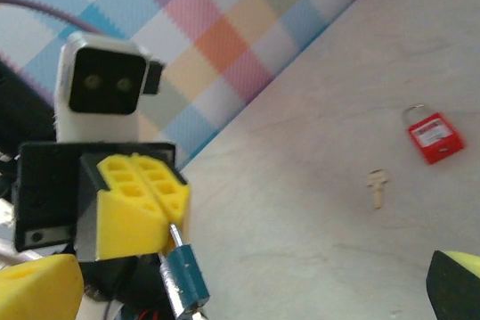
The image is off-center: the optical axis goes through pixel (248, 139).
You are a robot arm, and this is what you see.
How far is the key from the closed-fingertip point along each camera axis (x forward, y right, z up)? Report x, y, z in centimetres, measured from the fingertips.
[28.8, 13.9, -1.9]

